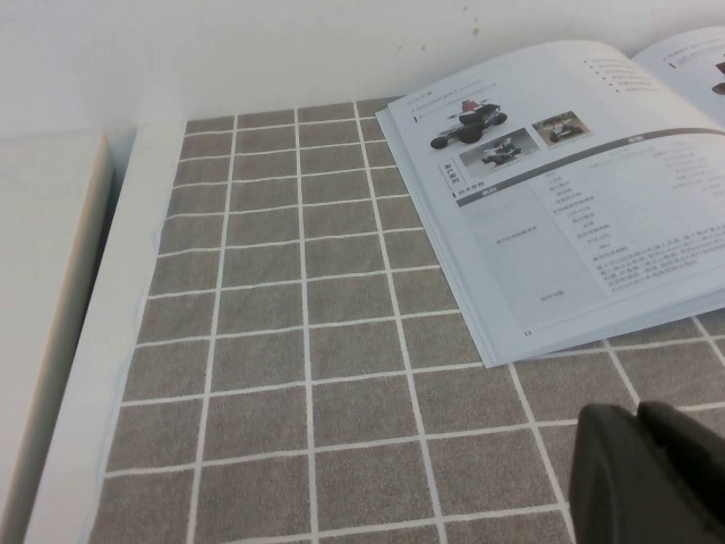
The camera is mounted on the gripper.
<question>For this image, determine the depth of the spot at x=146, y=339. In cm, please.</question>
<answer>36.9cm</answer>
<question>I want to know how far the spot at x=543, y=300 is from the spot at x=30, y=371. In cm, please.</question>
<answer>26.9cm</answer>
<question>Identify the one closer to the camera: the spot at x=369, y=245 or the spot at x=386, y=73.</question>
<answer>The spot at x=369, y=245</answer>
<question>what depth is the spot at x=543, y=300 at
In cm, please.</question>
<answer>35.5cm</answer>
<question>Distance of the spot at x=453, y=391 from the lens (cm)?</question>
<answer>32.5cm</answer>
